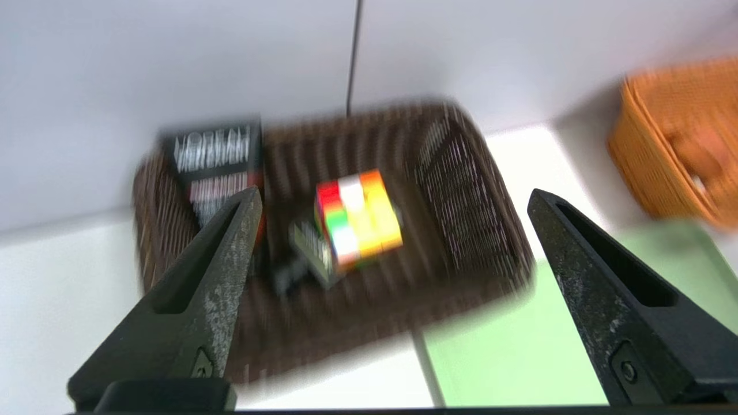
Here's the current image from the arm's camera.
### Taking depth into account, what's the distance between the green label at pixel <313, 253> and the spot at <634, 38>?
38.9 centimetres.

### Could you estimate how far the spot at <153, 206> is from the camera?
28.5 centimetres.

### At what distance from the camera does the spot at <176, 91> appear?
26.2 centimetres.

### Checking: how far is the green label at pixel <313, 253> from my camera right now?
33.9 centimetres.

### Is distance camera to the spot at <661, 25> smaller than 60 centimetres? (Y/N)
Y.

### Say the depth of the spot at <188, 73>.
25.0 centimetres.

